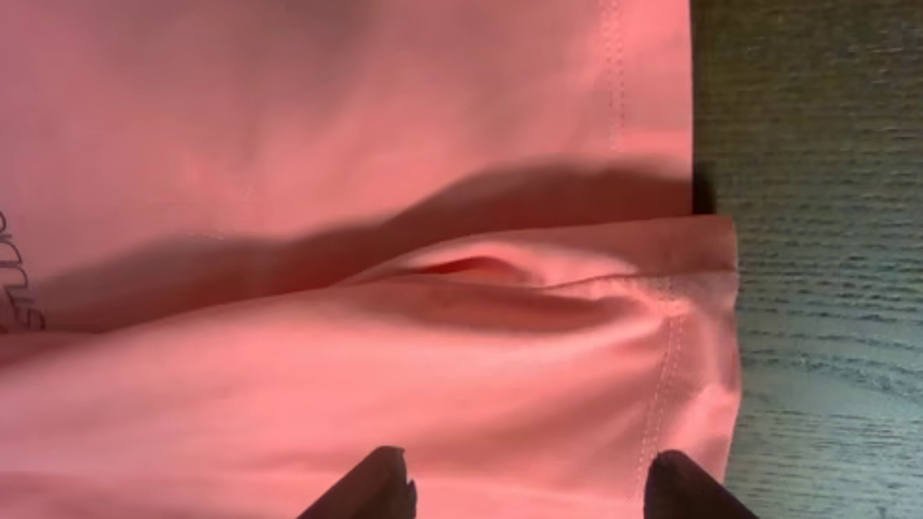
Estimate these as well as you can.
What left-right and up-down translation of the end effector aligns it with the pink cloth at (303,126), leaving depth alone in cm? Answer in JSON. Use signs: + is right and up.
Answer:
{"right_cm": -5.8, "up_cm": 3.3}
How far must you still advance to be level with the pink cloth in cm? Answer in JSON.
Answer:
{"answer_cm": 8.7}
